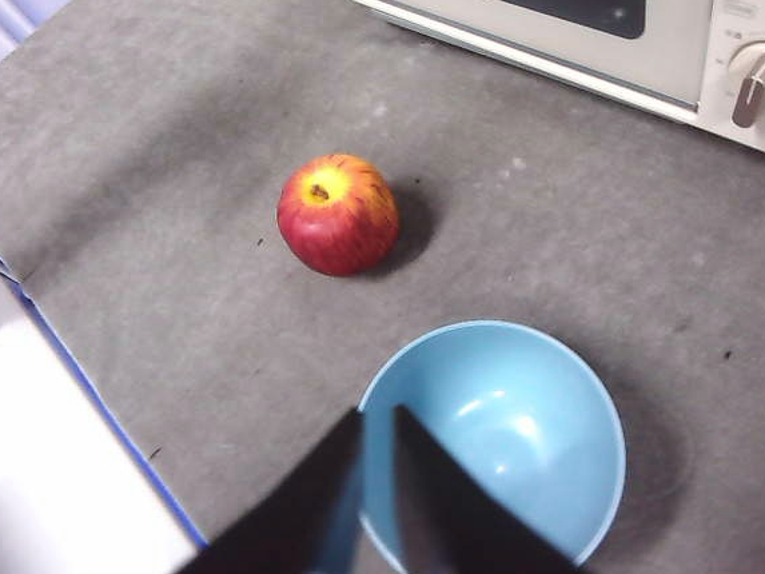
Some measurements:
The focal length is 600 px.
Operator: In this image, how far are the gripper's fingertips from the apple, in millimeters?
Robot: 239 mm.
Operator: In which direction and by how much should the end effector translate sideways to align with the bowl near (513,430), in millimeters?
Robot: Right 71 mm.
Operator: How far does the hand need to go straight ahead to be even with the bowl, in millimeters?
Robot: 162 mm.
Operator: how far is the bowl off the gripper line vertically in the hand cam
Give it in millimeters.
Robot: Down 116 mm.
